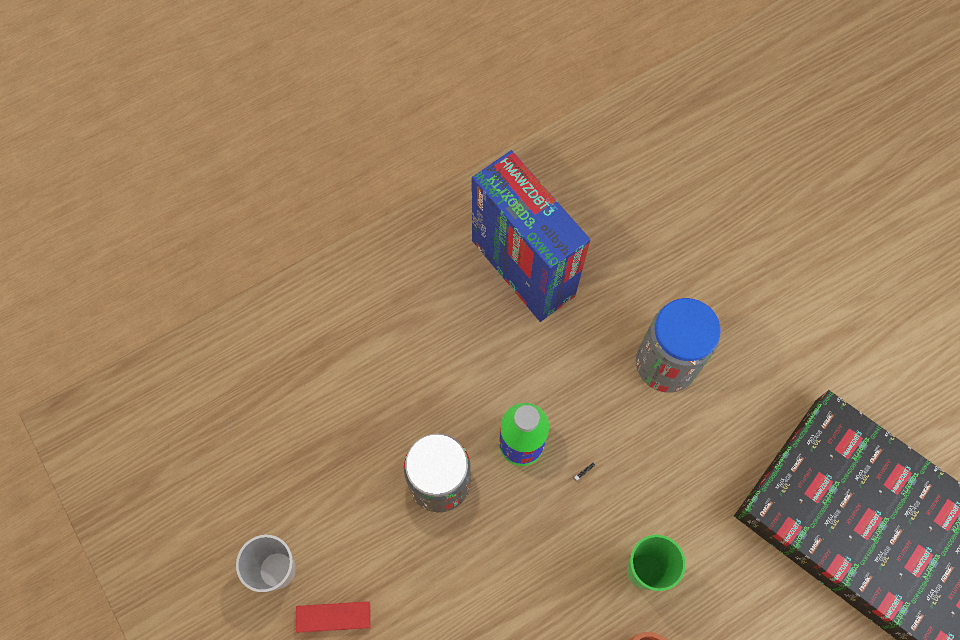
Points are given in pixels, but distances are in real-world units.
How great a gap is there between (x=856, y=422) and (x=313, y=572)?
729 mm

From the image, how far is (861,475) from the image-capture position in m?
1.255

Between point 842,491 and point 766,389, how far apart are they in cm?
17.3

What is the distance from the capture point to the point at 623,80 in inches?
100.08

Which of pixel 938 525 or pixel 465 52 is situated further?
pixel 465 52

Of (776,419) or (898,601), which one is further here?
(776,419)

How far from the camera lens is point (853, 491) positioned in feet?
4.095

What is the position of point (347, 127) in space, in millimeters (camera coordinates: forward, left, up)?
(2490, 335, 487)

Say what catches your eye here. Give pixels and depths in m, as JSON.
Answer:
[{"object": "cup", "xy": [265, 564], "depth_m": 1.263}, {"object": "jar", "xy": [438, 472], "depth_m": 1.190}]

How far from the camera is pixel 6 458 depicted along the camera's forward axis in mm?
2198

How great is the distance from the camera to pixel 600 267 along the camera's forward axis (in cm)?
141.1

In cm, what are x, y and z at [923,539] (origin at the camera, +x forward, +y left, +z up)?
(122.8, -55.3, -27.4)

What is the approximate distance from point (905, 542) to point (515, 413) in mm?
516

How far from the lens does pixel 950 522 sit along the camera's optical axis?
1.236 metres

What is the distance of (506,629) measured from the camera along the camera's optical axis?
4.073 feet

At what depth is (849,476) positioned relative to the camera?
4.116 feet

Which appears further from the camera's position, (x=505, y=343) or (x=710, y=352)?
(x=505, y=343)

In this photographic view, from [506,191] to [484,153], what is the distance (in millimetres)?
1261
